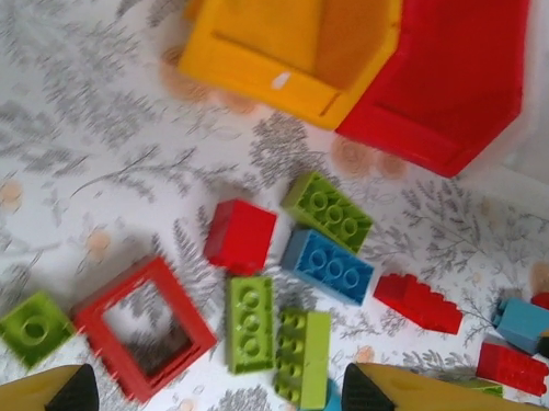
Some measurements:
Going by the photo, to move the small square lime green brick at pixel (36, 328) to where the yellow-orange bin at pixel (297, 37) is, would you go right or left?
right

As pictured, is the blue brick at pixel (313, 259) to the right or the left of the gripper fingers?
right

In the image, is the blue brick at pixel (313, 259) up or down from the yellow-orange bin at pixel (297, 37)?
down

